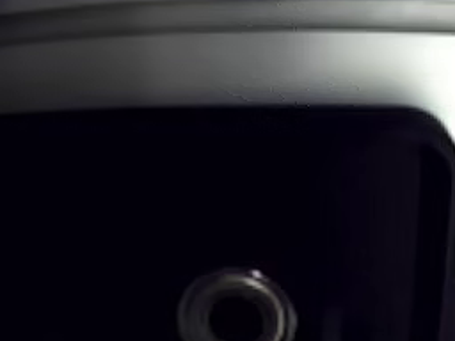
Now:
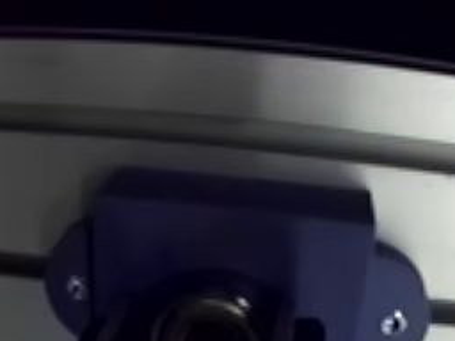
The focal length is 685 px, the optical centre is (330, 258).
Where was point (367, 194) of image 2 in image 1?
out of view
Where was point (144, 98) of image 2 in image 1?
out of view
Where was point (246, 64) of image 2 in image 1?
out of view
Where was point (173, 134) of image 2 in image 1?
out of view
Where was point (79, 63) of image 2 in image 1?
out of view
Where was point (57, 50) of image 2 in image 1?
out of view
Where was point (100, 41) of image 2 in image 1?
out of view
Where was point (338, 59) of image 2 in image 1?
out of view
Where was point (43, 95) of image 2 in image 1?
out of view
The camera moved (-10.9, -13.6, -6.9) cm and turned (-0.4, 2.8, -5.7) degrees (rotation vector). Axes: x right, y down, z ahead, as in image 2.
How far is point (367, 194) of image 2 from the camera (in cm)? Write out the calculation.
Match in image 1: out of view, so can't triangulate
Depth ≈ 19.2 cm
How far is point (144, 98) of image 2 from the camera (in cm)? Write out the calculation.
Match in image 1: out of view, so can't triangulate
Depth ≈ 18.3 cm
